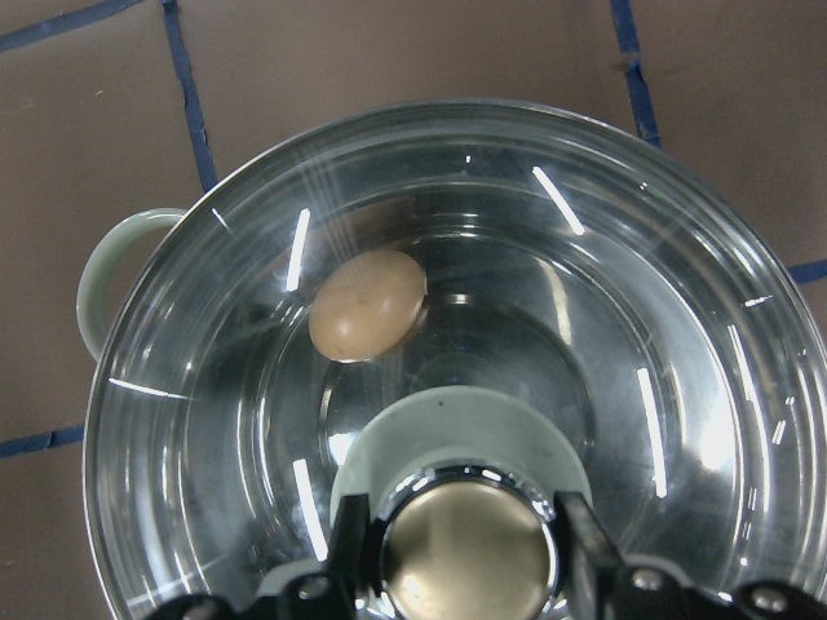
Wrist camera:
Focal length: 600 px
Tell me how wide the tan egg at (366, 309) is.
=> Approximately 5.9 centimeters.
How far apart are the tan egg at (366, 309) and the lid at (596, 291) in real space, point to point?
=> Approximately 9.6 centimeters.
